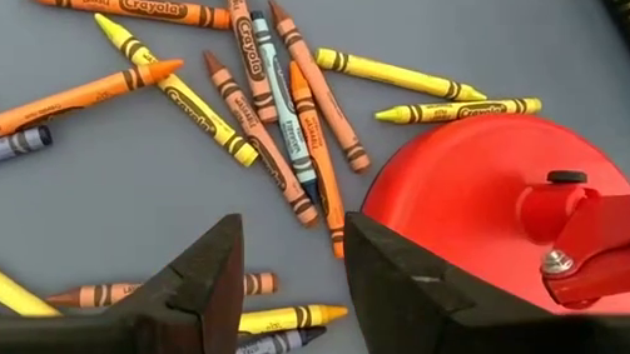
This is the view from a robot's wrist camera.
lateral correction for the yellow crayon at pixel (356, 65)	Right.
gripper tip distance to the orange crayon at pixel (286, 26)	11.5 cm.
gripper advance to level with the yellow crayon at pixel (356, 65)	10.2 cm.
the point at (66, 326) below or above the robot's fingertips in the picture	Below.
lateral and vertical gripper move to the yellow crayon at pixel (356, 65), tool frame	Right by 3.7 cm, up by 3.3 cm.
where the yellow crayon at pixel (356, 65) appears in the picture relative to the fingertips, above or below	Above.
